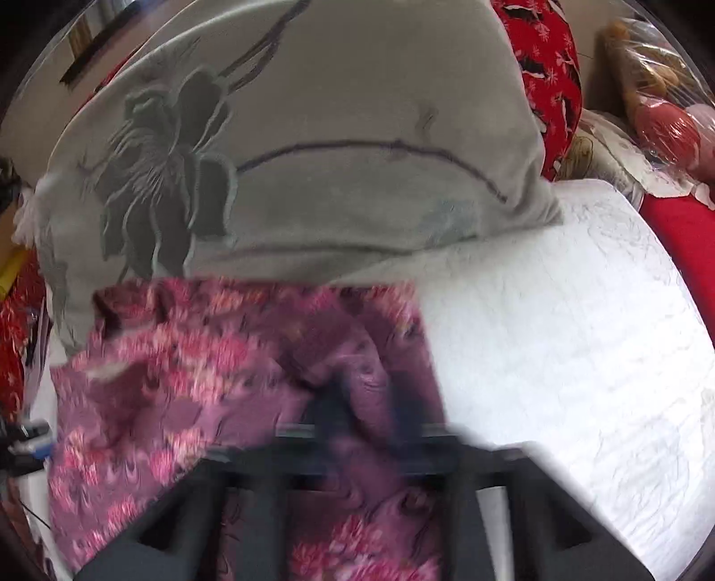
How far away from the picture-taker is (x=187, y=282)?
16.5 cm

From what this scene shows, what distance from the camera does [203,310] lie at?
0.160 meters

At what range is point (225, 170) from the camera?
5.44 inches

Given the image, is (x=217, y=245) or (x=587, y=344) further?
(x=217, y=245)

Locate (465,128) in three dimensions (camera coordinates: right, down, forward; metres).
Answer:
(0.060, -0.101, 0.126)

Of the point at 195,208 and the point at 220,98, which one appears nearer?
the point at 220,98

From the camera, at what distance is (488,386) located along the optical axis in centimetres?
13.1

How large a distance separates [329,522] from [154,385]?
5.36 inches

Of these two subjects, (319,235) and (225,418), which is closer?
(225,418)

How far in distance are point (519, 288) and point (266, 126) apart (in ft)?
0.603

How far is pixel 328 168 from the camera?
0.460 feet

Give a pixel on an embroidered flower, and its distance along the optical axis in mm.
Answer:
(199, 111), 117 mm

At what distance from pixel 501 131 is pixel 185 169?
0.202 m

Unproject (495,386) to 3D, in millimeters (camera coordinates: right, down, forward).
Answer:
(72, 43, 130)

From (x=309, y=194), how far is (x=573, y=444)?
203 millimetres

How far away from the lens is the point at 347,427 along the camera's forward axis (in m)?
0.121

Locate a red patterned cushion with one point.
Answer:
(554, 67)

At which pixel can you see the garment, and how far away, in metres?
(201, 357), 0.146 metres

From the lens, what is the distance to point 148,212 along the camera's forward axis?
0.147 meters

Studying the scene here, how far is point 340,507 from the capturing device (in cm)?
9.9

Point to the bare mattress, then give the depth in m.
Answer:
(558, 335), 0.135 m
